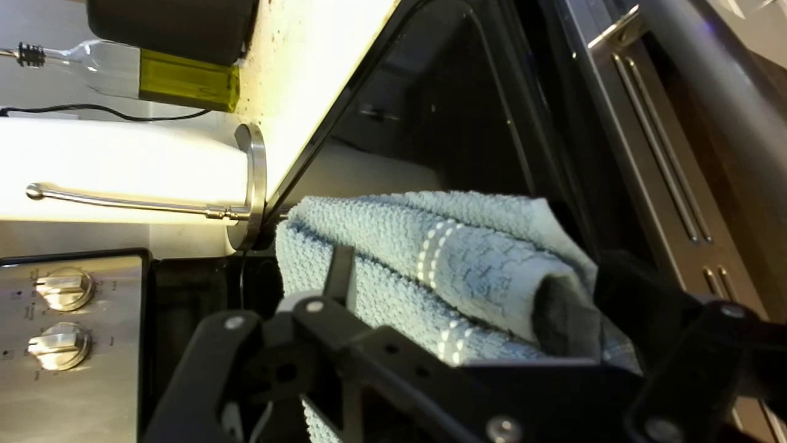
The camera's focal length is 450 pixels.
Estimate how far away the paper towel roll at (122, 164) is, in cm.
52.7
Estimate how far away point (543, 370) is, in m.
0.096
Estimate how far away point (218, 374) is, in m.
0.091
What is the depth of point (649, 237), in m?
0.199
